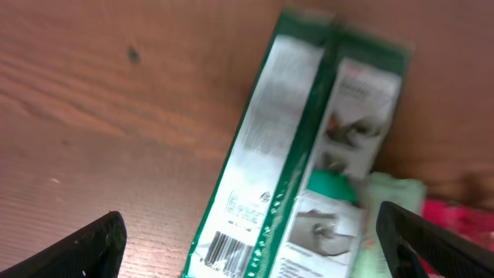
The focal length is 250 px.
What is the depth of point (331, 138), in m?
0.226
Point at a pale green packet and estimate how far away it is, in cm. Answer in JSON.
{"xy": [402, 191], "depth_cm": 23.1}
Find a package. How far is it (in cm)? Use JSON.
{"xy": [280, 231], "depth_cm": 21.6}
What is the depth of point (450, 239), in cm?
6.5
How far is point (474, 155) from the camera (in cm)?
26.9
